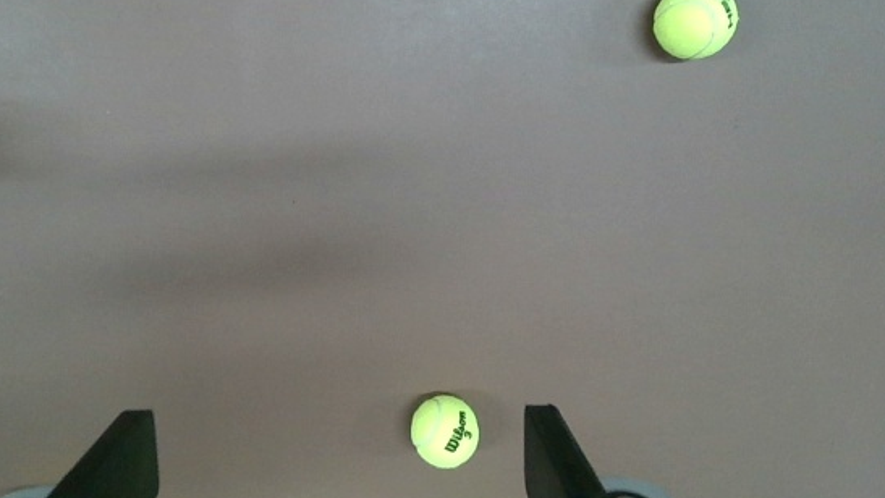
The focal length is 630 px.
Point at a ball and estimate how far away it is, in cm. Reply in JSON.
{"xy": [444, 430], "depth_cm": 60.4}
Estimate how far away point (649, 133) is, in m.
0.597
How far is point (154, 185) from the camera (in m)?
0.617
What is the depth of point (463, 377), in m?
0.648
